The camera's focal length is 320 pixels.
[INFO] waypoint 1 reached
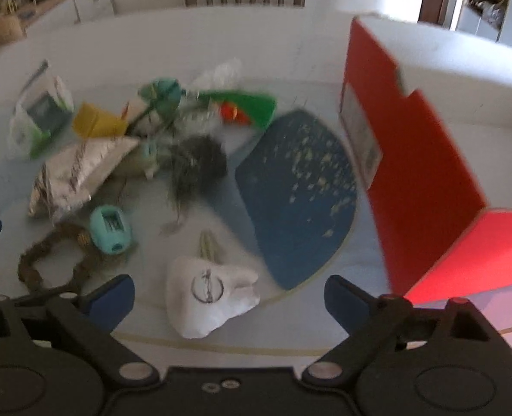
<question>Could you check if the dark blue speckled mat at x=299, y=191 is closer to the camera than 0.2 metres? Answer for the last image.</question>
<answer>no</answer>
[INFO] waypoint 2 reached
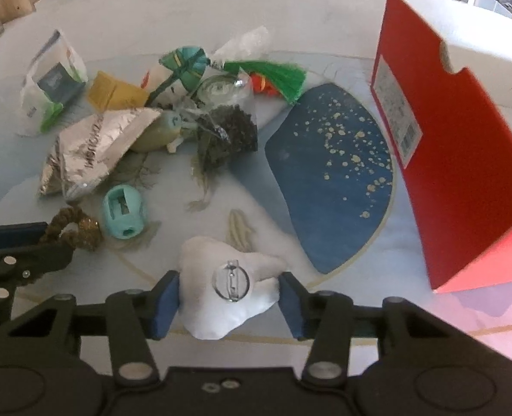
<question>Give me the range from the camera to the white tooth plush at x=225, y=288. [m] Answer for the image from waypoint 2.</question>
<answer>0.133 metres</answer>
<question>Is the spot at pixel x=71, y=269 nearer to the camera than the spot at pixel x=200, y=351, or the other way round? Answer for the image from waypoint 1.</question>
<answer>the spot at pixel x=200, y=351</answer>
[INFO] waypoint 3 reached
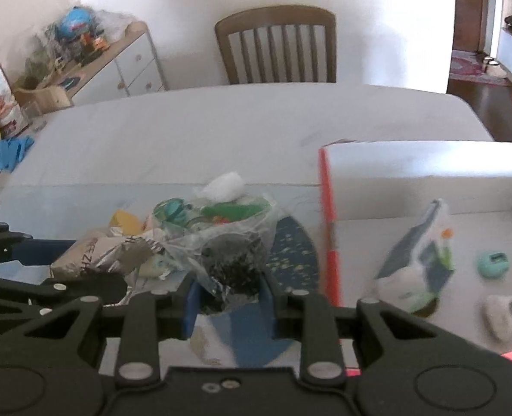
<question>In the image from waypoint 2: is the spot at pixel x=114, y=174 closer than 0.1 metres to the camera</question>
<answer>no</answer>
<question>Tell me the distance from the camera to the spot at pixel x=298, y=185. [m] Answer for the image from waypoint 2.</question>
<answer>0.228 metres</answer>
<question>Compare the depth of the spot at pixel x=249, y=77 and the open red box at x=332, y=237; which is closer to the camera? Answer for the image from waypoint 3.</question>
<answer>the open red box at x=332, y=237</answer>
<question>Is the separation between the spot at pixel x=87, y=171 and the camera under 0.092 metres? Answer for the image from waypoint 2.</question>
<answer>no</answer>
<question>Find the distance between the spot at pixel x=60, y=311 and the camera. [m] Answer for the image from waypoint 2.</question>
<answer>0.074 metres</answer>
